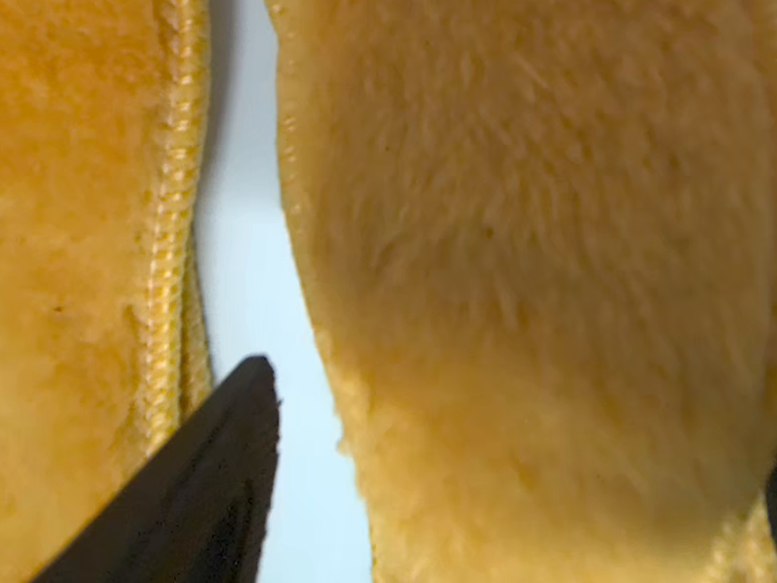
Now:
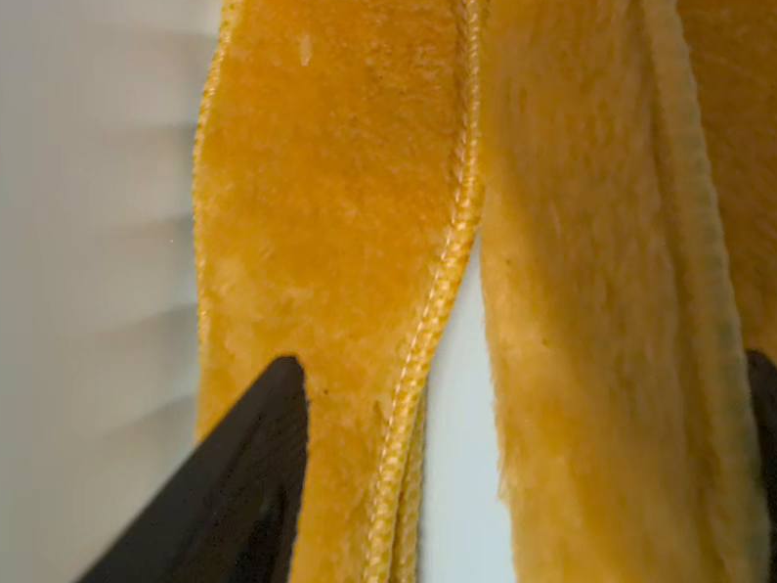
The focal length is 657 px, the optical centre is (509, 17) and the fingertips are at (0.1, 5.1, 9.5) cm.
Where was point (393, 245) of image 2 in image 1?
[102, 119]
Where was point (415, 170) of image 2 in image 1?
[114, 25]
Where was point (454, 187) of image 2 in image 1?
[169, 35]
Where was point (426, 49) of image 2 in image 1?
out of view
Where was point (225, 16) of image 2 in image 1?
out of view
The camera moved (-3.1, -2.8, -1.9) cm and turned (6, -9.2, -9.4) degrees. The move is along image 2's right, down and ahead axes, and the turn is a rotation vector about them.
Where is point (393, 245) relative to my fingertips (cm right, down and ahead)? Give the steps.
Match in image 1: (102, 119)
Lens distortion: small
Without the rotation = (102, 119) rotated by (-6, 9.2, 9.4) degrees = (215, 123)
Disparity in x = 215 - 393 = -178 px
Pixels from centre = 215 - 509 = -294 px
Depth = (focal length · move right - pixels from centre · move ahead) / disparity = (657 · (-3.1) - (-294) · (-1.9)) / (-178) = (-2036.7 - 558.6) / (-178) = -2595.3 / (-178) = 14.6 cm
Right of the camera ≈ -2.6 cm
Down from the camera ≈ 4.7 cm
Offset = (right, down, depth) - fingertips = (-2.6, 4.7, 14.6) - (0.1, 5.1, 9.5) = (-2.7, -0.4, 5.1) cm
Between the fingers? no
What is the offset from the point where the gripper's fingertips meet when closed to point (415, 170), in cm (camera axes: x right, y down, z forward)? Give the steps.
Match in image 1: (114, 25)
Lens distortion: small
Without the rotation = (114, 25) rotated by (-6, 9.2, 9.4) degrees = (243, 39)
Disparity in x = 243 - 415 = -172 px
Pixels from centre = 243 - 509 = -266 px
Depth = (focal length · move right - pixels from centre · move ahead) / disparity = (657 · (-3.1) - (-266) · (-1.9)) / (-172) = (-2036.7 - 505.4) / (-172) = -2542.1 / (-172) = 14.8 cm
Right of the camera ≈ -2.1 cm
Down from the camera ≈ 3.2 cm
Offset = (right, down, depth) - fingertips = (-2.1, 3.2, 14.8) - (0.1, 5.1, 9.5) = (-2.2, -1.9, 5.3) cm
Between the fingers? no
